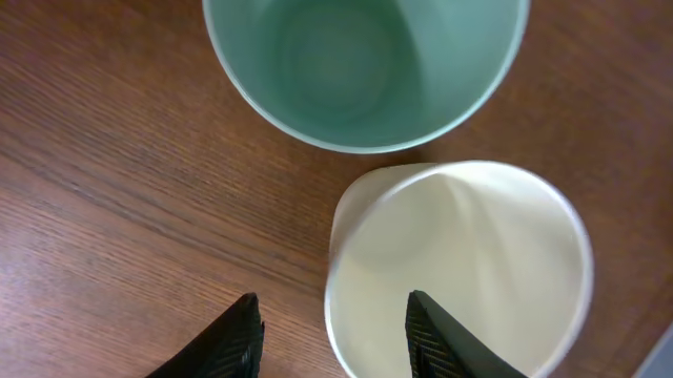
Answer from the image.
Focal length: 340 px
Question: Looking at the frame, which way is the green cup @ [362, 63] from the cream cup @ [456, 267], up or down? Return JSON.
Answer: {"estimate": "up"}

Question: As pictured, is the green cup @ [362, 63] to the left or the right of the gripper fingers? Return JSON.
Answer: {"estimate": "right"}

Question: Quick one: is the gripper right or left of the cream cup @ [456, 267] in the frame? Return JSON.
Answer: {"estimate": "left"}

